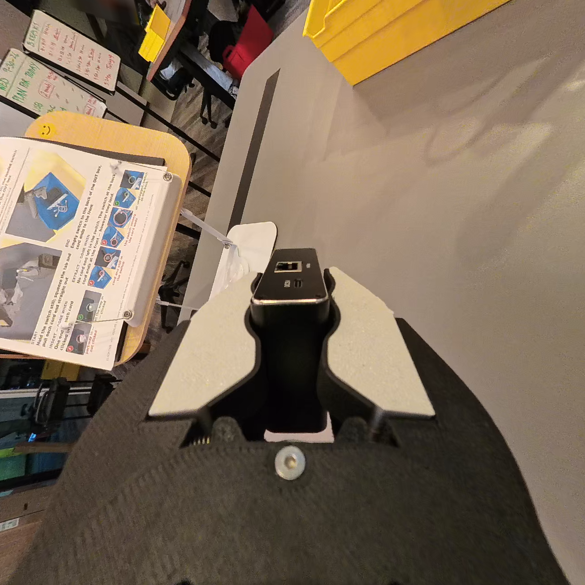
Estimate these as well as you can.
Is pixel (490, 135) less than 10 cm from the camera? nope
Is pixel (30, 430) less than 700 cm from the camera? yep
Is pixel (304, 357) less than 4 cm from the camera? nope
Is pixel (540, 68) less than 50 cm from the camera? yep
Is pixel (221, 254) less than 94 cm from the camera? yep
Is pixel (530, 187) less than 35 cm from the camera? yep
